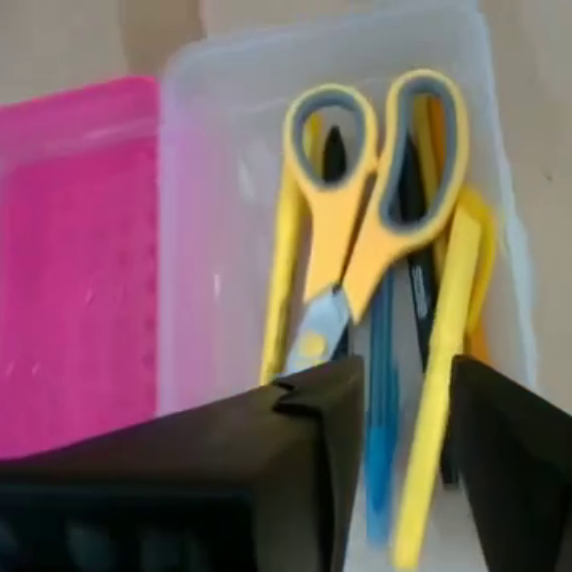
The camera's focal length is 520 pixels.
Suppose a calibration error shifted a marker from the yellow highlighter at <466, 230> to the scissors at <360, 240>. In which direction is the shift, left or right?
Left.

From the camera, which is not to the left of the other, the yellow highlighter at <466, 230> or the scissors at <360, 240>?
The yellow highlighter.

